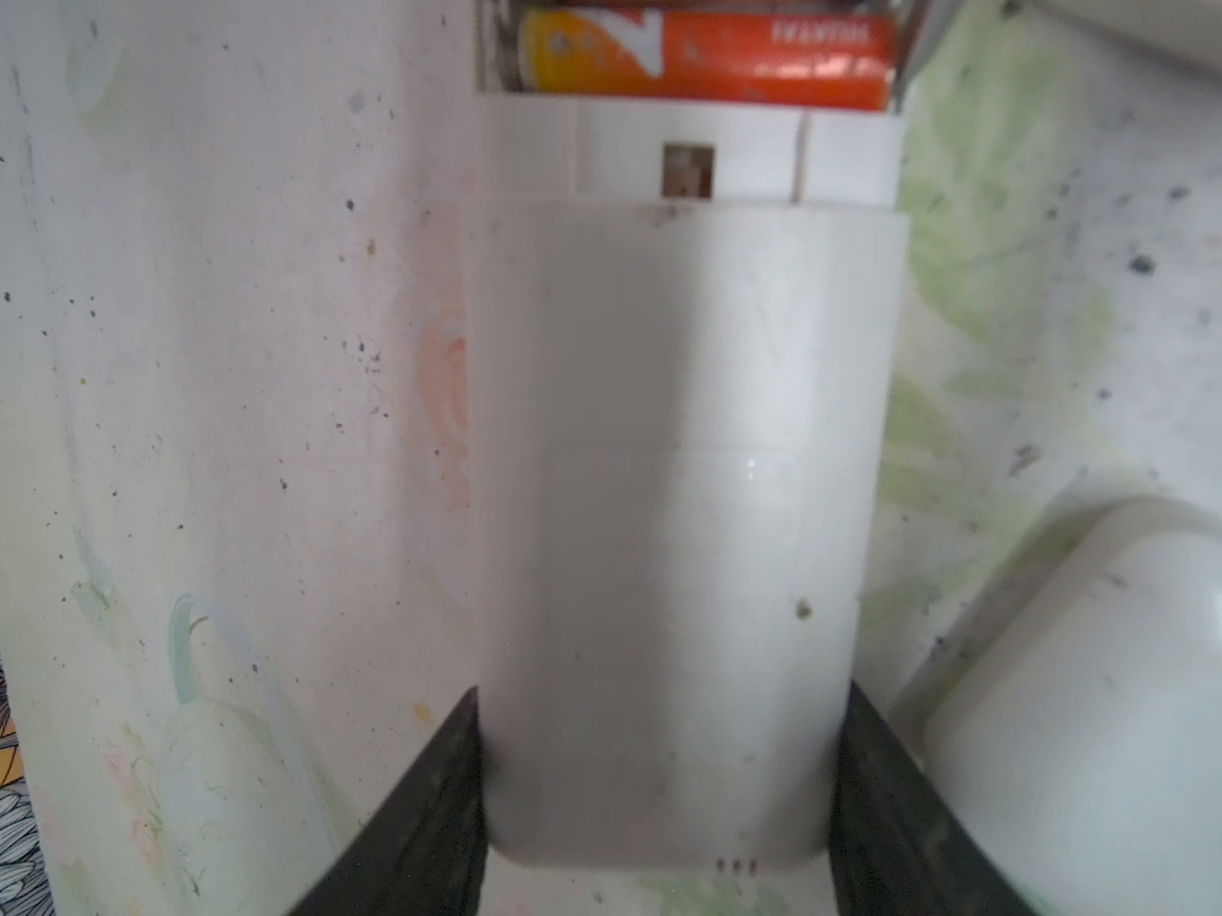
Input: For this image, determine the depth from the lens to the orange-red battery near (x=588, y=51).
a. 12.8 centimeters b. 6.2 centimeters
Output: b
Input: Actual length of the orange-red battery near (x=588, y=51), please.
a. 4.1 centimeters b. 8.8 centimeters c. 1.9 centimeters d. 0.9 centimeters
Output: a
